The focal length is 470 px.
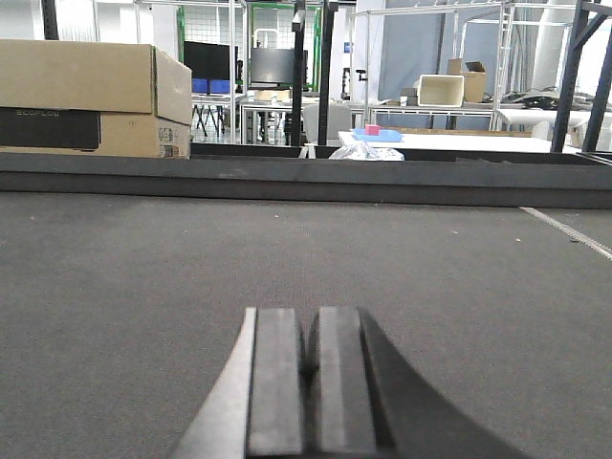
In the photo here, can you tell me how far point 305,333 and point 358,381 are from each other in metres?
0.409

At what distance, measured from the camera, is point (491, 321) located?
1.628ft

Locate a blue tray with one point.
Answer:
(388,137)

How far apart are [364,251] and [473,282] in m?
0.153

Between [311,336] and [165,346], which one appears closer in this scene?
[311,336]

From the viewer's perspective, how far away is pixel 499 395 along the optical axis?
0.382 m

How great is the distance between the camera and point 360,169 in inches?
35.83

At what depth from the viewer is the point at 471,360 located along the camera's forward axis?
1.398 ft

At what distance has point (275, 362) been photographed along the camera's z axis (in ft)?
0.308

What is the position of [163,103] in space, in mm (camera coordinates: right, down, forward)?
(-279, -220, 954)

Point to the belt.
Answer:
[144, 277]

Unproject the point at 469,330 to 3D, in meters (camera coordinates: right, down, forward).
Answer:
(0.166, 0.116, 0.478)

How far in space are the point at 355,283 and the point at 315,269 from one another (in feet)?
0.211

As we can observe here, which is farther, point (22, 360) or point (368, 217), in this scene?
point (368, 217)

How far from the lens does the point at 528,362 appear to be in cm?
42.7

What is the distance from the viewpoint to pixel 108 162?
91.7cm

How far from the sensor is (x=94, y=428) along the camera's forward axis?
1.073 ft

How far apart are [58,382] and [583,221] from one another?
2.772ft

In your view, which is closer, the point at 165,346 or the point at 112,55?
the point at 165,346
